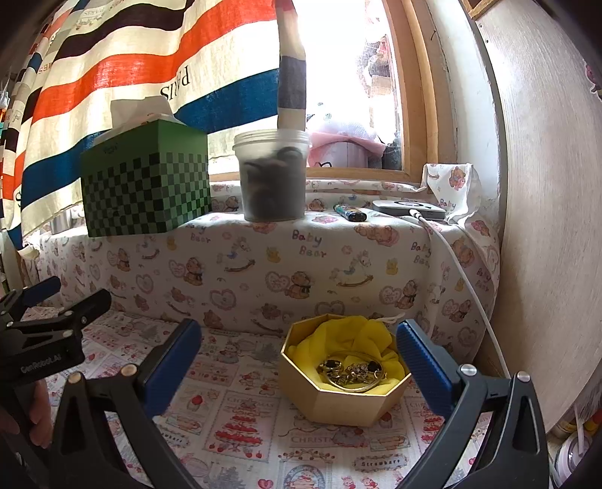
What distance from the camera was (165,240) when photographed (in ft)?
0.834

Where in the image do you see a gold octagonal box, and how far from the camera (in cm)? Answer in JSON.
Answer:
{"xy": [344, 397], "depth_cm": 13.7}

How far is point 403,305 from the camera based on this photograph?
25.3 centimetres

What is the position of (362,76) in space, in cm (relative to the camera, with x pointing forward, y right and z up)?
(35.5, 13.0, 36.1)

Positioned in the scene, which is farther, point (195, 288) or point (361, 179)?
point (361, 179)

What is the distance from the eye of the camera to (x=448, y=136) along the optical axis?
286mm

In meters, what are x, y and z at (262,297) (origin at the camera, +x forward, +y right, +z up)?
(0.268, -0.044, -0.052)

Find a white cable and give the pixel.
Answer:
[467,282]

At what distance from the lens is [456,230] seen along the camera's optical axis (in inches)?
8.70

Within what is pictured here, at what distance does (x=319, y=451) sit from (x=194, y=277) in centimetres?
23.6

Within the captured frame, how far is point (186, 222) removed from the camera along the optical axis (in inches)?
10.79

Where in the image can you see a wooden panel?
(546,226)

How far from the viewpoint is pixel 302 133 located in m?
0.234

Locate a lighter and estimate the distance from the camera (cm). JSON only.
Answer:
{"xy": [350, 214], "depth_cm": 25.0}

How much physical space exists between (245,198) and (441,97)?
36.3 centimetres

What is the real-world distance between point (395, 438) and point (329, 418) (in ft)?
0.208

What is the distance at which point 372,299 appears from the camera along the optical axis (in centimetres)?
25.2

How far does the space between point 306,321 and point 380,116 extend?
0.408 meters

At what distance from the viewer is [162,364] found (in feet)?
0.215

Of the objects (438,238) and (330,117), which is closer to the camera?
(438,238)

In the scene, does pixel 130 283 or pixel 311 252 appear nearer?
pixel 311 252
